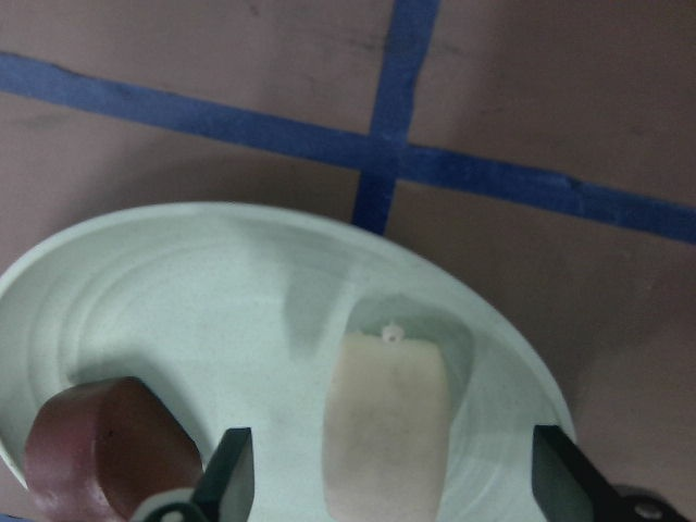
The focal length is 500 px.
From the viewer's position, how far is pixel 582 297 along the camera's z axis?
0.148 meters

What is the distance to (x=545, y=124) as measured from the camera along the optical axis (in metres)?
0.125

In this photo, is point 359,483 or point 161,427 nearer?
point 359,483

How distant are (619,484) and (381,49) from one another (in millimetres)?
176

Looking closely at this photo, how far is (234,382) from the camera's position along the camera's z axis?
0.590ft

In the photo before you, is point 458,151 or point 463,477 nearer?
point 458,151

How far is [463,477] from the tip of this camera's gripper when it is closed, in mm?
46

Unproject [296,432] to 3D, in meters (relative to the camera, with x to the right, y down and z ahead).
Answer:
(-0.021, 0.065, 0.189)

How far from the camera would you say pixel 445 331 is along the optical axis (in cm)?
15.3

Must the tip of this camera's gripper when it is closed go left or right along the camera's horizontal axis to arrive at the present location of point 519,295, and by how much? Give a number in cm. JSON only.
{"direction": "right", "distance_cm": 3.8}

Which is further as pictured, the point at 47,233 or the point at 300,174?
the point at 47,233

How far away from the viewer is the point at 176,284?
160 mm

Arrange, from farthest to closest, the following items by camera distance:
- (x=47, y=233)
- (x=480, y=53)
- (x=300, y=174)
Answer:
(x=47, y=233) > (x=300, y=174) > (x=480, y=53)

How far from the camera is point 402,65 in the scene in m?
0.122

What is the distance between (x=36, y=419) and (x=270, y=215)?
123mm

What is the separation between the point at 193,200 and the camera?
14.7 cm

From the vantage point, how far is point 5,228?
0.161 m

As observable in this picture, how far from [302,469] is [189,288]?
90mm

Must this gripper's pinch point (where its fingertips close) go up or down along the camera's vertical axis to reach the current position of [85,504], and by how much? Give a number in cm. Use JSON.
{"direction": "down", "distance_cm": 2.1}

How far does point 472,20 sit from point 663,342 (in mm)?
111

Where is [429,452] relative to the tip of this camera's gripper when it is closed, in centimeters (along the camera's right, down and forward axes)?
(0.9, -0.6, -2.4)

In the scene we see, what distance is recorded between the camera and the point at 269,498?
0.212m

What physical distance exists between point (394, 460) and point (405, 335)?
0.037 meters

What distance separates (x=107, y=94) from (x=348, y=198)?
7.0 centimetres

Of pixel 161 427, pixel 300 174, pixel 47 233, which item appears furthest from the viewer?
pixel 161 427

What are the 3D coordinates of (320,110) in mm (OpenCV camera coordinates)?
(-8, -39, 129)

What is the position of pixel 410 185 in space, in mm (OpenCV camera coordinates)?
(16, -20, 137)
